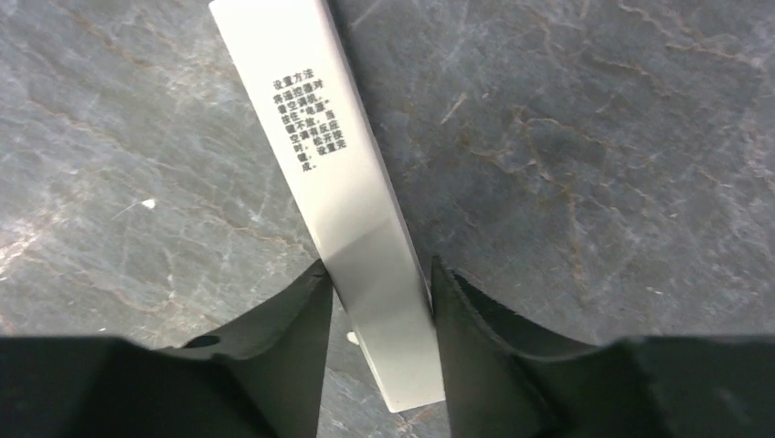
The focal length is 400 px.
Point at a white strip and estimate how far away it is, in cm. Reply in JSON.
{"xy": [278, 34], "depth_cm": 10.7}
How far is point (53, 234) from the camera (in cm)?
15.5
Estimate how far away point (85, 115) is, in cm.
13.9
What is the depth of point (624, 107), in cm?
13.6
